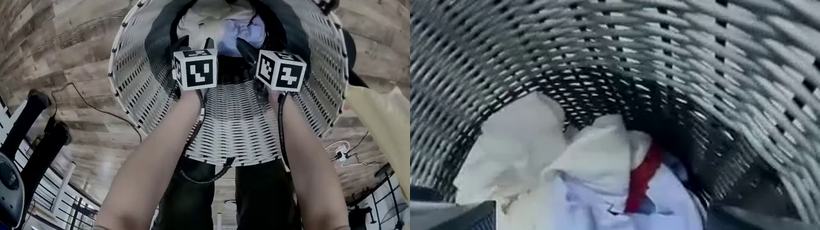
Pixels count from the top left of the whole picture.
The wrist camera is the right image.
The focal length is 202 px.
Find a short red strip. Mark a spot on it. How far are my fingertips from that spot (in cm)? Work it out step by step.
Where the fingertips would meet: at (586, 205), depth ≈ 10.7 cm
Short red strip: at (643, 175), depth ≈ 17.3 cm
Forward = object depth - fingertip depth = 17.3 - 10.7 = 6.6 cm
Right of the fingertips ≈ 4.6 cm
Down from the fingertips ≈ 0.6 cm
Total distance = sqrt(forward^2 + right^2 + down^2) = sqrt(6.6^2 + 4.6^2 + 0.6^2) = 8.1 cm
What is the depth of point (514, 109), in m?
0.204
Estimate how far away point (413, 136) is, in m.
0.191
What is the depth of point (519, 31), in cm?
16.9
